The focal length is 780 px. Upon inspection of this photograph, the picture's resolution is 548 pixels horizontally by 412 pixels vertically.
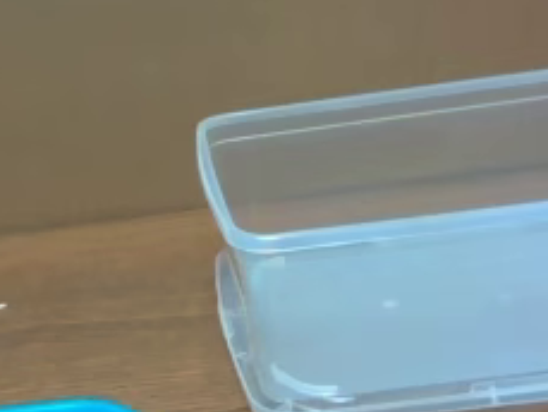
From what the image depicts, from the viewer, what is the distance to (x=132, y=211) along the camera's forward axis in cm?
63.0

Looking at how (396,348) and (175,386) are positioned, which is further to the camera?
(175,386)

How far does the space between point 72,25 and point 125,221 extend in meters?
0.159

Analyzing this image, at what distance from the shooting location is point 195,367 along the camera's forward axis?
0.434 meters

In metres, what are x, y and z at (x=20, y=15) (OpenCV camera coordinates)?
(-0.184, -0.139, 0.547)

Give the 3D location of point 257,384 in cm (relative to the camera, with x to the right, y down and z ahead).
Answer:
(-1.0, 9.4, 41.3)

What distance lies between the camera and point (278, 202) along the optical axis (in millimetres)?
512

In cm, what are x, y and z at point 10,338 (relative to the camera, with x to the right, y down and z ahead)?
(-16.6, 8.4, 46.8)

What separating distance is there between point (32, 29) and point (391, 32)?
0.264 metres

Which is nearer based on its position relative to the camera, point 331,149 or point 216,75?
point 331,149

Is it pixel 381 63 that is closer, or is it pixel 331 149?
pixel 331 149

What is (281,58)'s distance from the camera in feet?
1.960

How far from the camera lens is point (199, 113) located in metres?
0.605

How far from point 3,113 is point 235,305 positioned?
0.245 metres

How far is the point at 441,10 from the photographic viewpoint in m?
0.603

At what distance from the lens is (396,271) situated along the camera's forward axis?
35.7 cm

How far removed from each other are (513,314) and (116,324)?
0.753ft

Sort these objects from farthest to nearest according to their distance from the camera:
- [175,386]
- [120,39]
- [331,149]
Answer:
[120,39], [331,149], [175,386]

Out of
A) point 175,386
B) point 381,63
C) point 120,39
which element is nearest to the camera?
point 175,386

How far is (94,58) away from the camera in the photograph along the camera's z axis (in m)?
0.571

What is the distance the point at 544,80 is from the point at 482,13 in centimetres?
11.6

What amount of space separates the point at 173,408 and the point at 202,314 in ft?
0.307

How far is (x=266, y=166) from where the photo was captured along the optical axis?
0.500 metres
